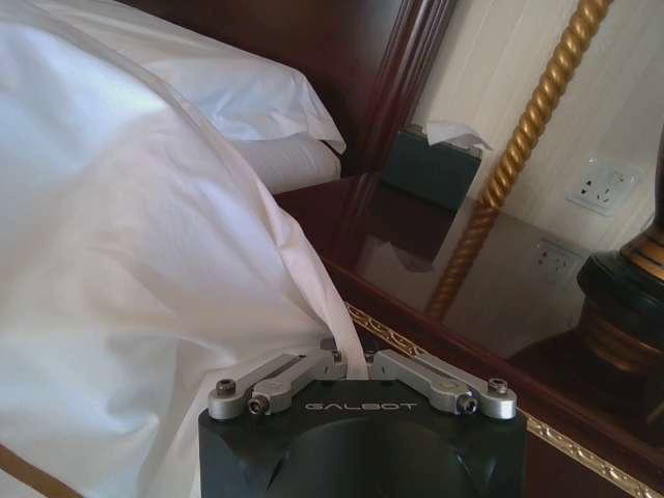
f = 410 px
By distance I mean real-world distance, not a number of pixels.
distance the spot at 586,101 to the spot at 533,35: 14 centimeters.
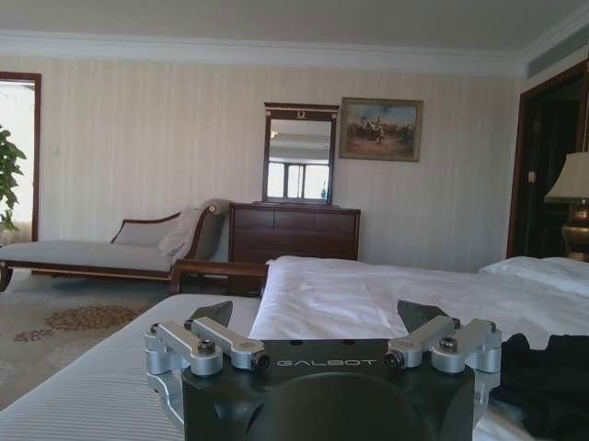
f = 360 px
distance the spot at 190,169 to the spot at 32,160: 165 centimeters.
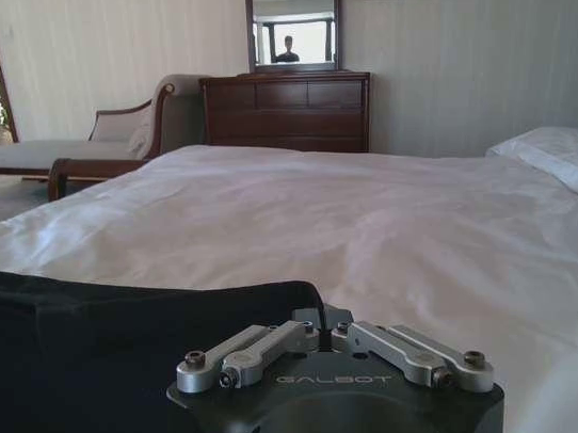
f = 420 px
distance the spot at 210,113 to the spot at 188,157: 180 centimeters.
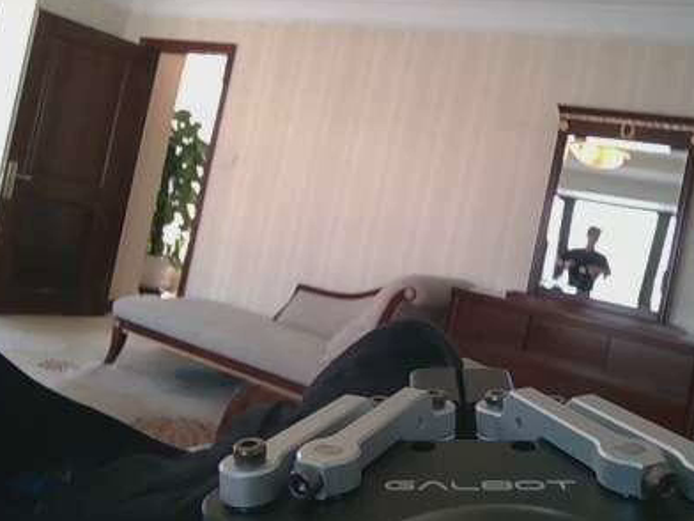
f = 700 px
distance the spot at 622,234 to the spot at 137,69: 359 centimeters.
